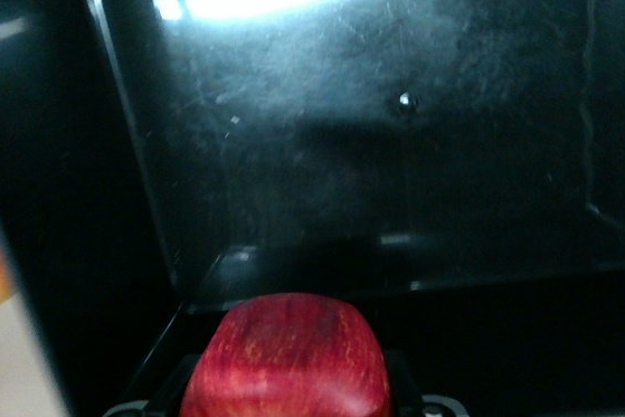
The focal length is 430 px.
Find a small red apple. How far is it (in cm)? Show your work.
Pixel: (285, 371)
Edges: (189, 381), (388, 381)
Apparent size = 388 - 189 = 199 px
Physical size: about 5.6 cm
Distance from the camera = focal length * physical size / apparent size = 430 * 5.6 / 199 = 12.1 cm
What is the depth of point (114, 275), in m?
0.210
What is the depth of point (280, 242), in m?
0.255
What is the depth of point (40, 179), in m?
0.172
